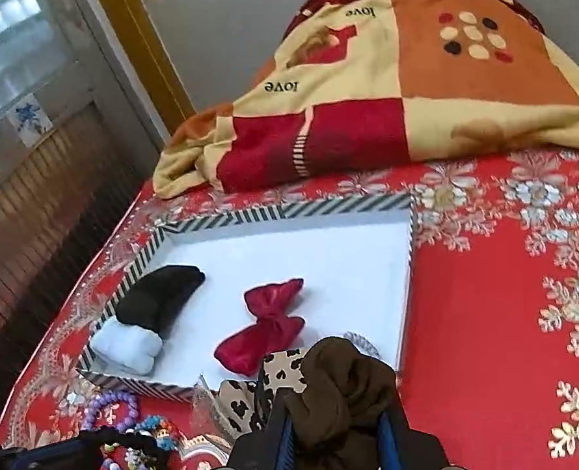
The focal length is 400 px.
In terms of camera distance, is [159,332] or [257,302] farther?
[159,332]

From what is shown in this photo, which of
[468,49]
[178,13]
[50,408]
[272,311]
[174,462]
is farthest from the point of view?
[178,13]

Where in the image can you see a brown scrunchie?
(344, 387)

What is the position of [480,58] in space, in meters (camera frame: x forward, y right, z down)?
(0.492, 0.262, -0.265)

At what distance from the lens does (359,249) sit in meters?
0.397

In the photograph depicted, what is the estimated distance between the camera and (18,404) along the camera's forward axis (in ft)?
1.373

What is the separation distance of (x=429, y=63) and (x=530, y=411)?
1.551 feet

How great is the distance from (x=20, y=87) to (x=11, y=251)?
30.2 centimetres

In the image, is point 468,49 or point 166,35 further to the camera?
point 166,35

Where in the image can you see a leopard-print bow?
[259, 390]

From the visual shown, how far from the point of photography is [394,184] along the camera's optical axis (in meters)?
0.465

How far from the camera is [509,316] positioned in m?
0.280

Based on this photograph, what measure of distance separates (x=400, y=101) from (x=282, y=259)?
262mm

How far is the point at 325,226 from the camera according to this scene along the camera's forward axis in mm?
441

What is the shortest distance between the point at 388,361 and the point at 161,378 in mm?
218

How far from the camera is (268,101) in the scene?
0.600 m

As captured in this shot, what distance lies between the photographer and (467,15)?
1.805 feet

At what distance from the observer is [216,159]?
0.594 m

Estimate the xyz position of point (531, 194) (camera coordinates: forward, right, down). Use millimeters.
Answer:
(375, 256, -53)
